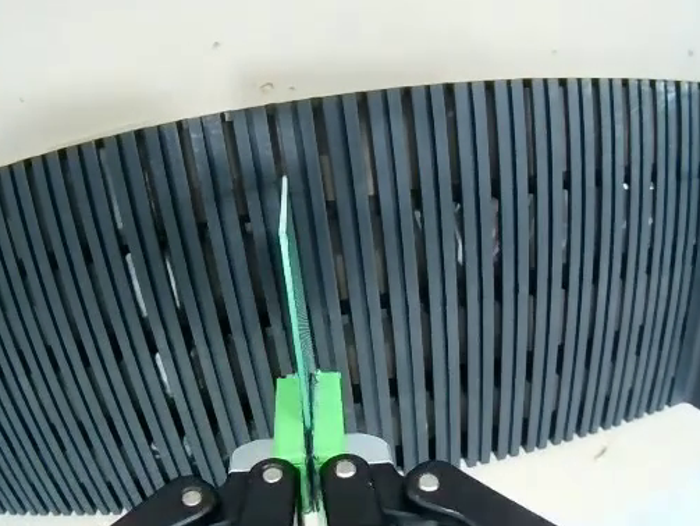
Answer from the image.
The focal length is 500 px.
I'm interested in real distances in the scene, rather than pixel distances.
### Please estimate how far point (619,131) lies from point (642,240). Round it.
around 5 centimetres

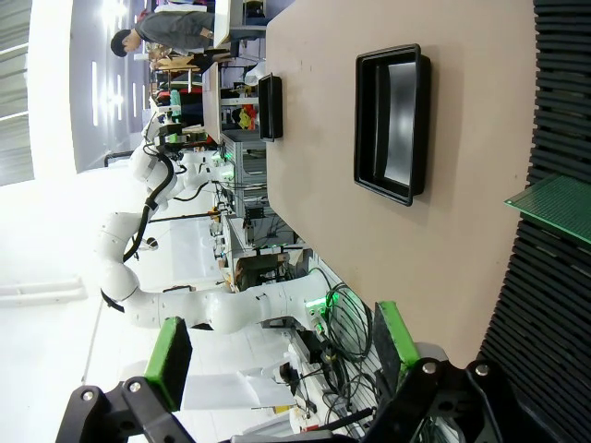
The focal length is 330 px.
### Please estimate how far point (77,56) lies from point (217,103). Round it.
around 276 centimetres

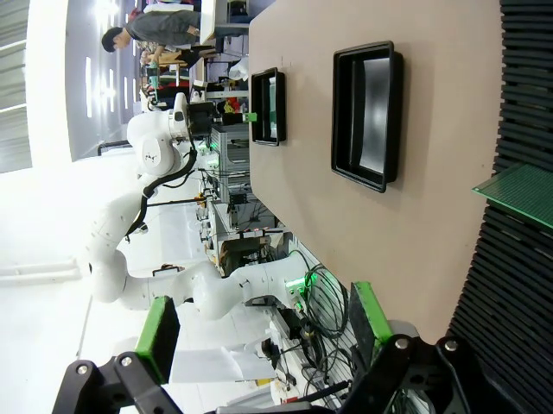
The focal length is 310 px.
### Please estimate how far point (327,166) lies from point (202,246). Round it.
around 227 centimetres

